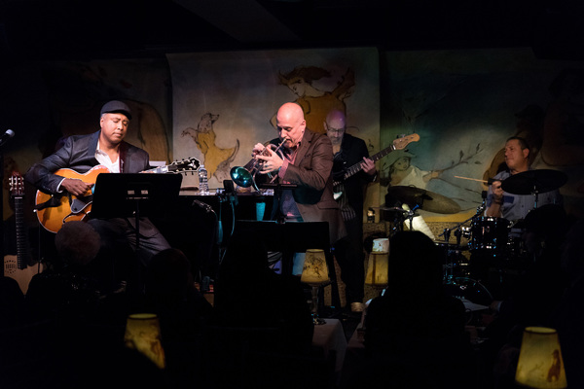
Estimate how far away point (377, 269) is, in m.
3.539
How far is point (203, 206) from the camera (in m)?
5.854
